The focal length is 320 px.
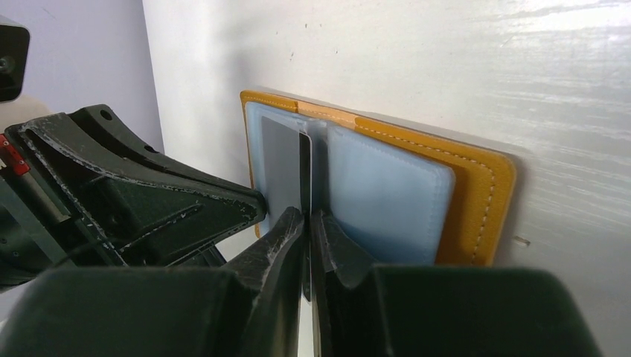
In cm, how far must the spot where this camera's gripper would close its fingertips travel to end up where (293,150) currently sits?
3.1

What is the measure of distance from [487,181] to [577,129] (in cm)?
2.2

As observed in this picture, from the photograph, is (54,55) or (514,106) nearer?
(514,106)

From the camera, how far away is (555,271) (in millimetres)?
76

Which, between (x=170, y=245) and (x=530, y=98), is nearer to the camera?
(x=530, y=98)

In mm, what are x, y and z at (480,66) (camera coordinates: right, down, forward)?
(43, -29, 82)

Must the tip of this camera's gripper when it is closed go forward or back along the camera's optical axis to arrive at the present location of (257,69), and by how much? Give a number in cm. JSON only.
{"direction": "forward", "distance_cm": 4.4}

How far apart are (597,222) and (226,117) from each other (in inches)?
9.25

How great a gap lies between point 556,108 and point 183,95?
1.210ft

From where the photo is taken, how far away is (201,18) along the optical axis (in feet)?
0.875

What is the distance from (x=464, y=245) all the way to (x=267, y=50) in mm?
143

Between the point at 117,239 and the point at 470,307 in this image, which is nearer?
the point at 470,307

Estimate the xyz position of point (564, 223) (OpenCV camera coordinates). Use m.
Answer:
(0.058, 0.011, 0.073)

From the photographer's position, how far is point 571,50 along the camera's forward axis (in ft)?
0.217

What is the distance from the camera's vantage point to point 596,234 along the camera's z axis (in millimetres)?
68

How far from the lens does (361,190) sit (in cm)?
11.8

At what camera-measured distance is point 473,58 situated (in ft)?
0.274

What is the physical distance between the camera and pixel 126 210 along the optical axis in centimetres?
17.5

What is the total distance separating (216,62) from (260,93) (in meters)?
0.089

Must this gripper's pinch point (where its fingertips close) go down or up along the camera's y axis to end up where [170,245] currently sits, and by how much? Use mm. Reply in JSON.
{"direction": "down", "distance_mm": 21}

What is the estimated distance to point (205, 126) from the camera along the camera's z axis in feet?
1.018

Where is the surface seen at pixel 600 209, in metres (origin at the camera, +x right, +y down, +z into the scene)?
(0.060, 0.007, 0.067)

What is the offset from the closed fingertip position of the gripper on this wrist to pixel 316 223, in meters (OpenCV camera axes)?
(0.004, -0.001, -0.027)

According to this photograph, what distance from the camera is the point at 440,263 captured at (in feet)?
0.326

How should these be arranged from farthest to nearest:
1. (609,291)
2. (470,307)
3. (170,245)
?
(170,245), (609,291), (470,307)

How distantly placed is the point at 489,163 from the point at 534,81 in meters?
0.021

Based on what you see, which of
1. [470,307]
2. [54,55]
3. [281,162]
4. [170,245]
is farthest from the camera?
[54,55]
